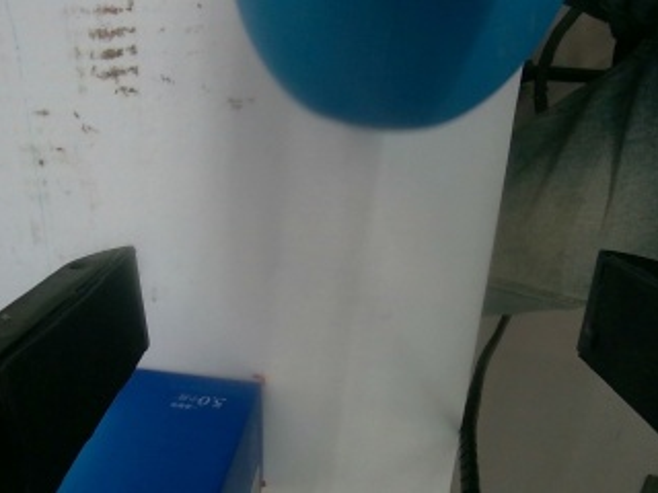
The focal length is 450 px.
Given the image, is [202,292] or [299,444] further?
[299,444]

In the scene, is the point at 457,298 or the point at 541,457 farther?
the point at 541,457

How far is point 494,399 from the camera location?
1112mm

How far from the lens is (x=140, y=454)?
25.0 cm

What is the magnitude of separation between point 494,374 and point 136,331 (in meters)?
1.13

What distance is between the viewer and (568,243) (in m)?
0.39

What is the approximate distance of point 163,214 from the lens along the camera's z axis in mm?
290

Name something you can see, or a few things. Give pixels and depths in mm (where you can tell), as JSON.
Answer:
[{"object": "bottle", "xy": [395, 62]}, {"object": "small blue box", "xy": [179, 432], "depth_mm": 267}]

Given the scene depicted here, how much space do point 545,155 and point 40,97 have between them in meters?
0.41

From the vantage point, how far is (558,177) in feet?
1.31

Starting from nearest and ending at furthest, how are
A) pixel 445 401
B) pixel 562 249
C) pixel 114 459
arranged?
pixel 114 459, pixel 445 401, pixel 562 249

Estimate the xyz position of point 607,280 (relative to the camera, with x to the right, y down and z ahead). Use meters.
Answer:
(0.052, 0.006, 0.085)

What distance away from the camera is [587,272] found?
0.40m

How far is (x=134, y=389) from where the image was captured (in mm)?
305

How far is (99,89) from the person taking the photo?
0.27 metres

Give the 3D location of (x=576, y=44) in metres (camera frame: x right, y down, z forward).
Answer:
(0.397, -0.325, 0.721)

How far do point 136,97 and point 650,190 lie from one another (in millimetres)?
398

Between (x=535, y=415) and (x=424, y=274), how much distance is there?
3.374ft
